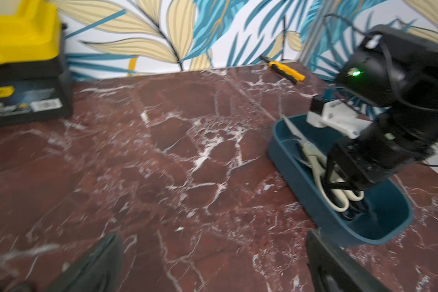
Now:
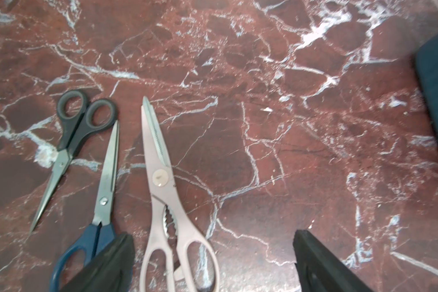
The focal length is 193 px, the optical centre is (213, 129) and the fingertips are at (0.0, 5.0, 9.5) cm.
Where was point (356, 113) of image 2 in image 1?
[244, 204]
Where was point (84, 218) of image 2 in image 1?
out of view
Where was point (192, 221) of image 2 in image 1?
out of view
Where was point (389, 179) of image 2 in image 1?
[281, 247]
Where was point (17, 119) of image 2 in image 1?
out of view
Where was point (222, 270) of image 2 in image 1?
out of view
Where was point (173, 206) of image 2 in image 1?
out of view
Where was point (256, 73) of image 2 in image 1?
[166, 201]
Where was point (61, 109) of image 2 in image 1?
out of view
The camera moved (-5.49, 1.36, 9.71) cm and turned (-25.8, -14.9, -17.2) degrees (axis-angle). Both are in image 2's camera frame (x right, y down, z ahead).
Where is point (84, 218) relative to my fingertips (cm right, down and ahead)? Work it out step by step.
Match in image 1: out of view, so can't triangulate
Estimated depth: about 19.1 cm
Right of the camera: about -12.8 cm
Down from the camera: about 8.3 cm
From the fingertips = (right, down, depth) - fingertips = (-12.8, 8.3, 19.1) - (0.0, 5.0, 9.5) = (-12.8, 3.3, 9.6) cm
Would the fingertips close on that exact spot? no
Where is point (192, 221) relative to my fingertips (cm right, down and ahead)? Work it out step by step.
Match in image 1: out of view, so can't triangulate
Estimated depth: about 20.0 cm
Right of the camera: about -2.1 cm
Down from the camera: about 9.0 cm
From the fingertips = (right, down, depth) - fingertips = (-2.1, 9.0, 20.0) - (0.0, 5.0, 9.5) = (-2.1, 4.0, 10.5) cm
Would the fingertips close on that exact spot? no
